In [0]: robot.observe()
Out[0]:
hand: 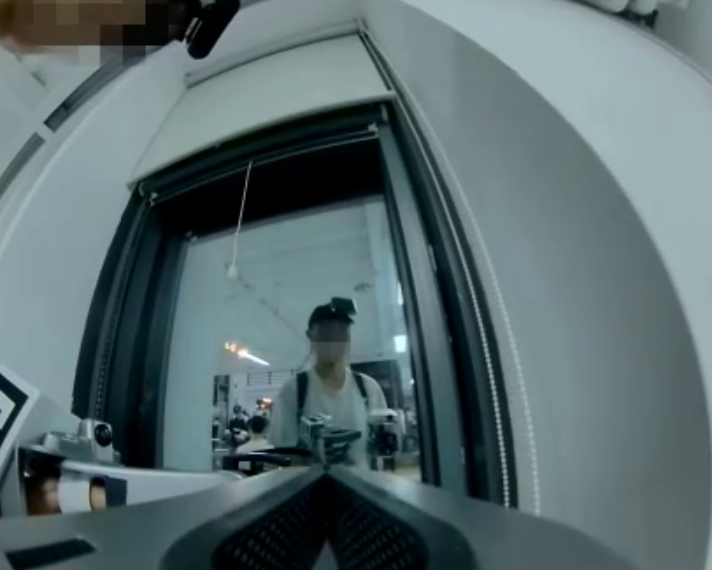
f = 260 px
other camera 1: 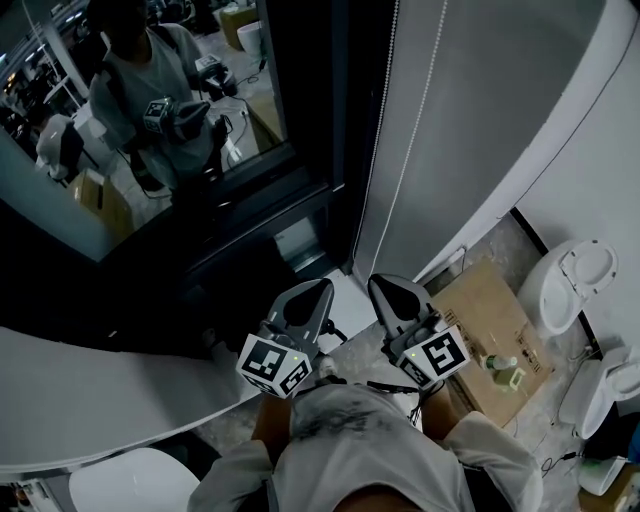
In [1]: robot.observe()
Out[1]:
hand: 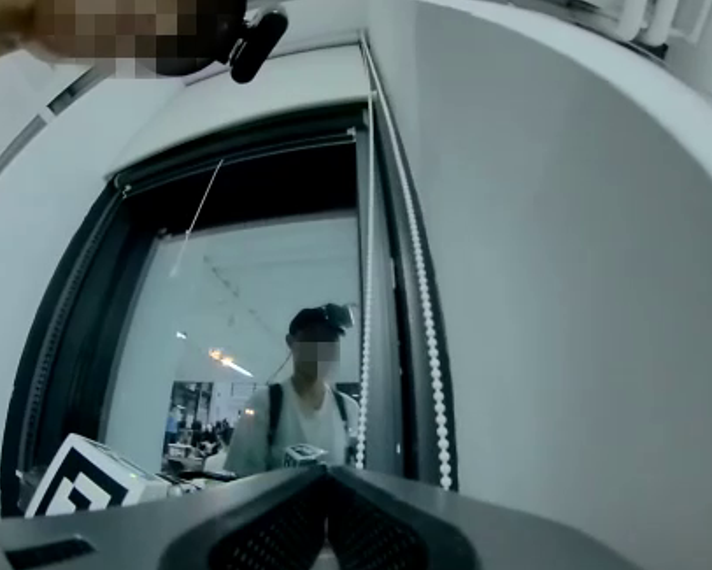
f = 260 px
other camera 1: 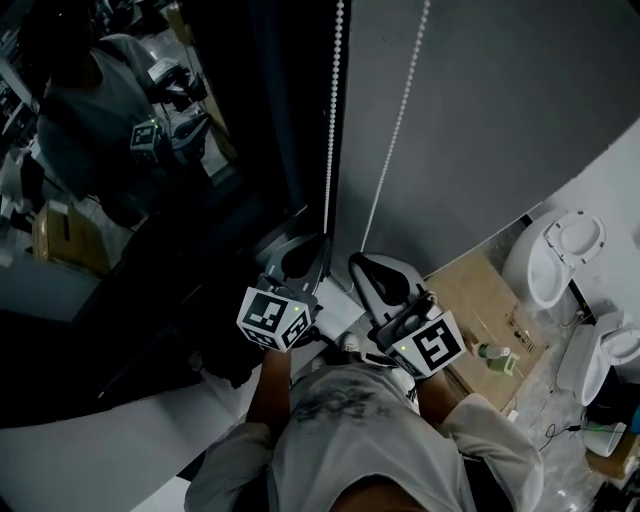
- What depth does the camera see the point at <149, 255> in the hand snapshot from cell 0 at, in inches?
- 23.2 inches
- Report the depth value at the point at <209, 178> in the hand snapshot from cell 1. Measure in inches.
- 21.9 inches
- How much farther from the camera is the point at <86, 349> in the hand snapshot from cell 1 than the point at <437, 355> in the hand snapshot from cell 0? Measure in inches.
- 3.4 inches
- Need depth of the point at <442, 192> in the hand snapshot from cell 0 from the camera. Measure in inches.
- 16.0 inches
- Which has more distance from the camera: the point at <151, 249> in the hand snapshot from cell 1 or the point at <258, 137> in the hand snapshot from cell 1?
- the point at <151, 249> in the hand snapshot from cell 1
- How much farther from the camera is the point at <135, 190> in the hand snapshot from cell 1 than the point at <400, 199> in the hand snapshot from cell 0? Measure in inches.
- 3.8 inches
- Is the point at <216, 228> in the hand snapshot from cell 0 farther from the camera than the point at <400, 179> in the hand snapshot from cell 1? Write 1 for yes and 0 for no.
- 1
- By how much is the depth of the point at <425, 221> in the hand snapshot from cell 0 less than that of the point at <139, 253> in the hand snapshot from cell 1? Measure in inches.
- 6.8 inches
